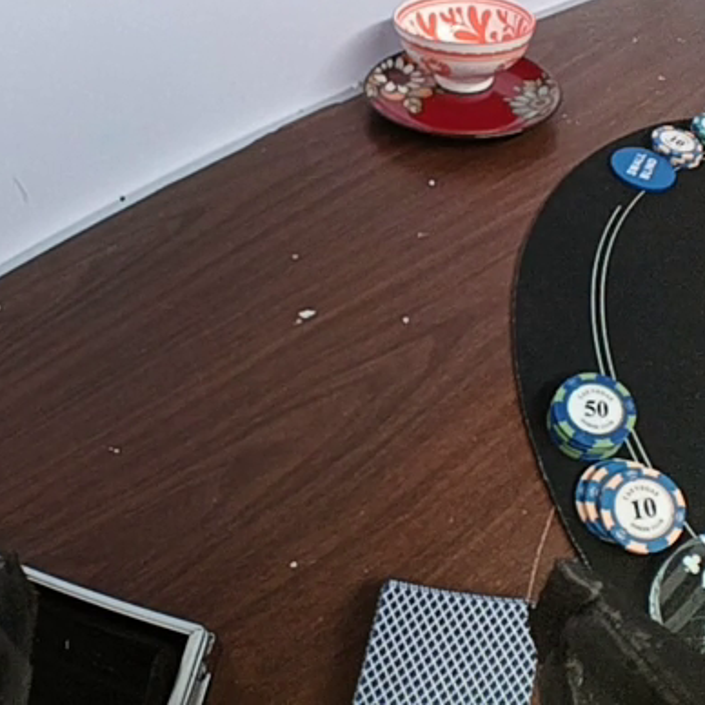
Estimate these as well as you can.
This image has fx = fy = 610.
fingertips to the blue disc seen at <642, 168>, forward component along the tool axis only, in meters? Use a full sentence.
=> For the fingertips to be even with the blue disc seen at <642, 168>, the arm must advance 0.311 m.
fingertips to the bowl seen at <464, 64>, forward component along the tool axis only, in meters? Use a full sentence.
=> For the fingertips to be even with the bowl seen at <464, 64>, the arm must advance 0.392 m.
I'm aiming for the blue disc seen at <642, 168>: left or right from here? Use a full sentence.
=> To grasp the blue disc seen at <642, 168>, the jaws have to slide right.
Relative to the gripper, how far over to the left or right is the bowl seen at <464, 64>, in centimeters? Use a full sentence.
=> The sideways correction needed to align the end effector with the bowl seen at <464, 64> is 13.6 cm right.
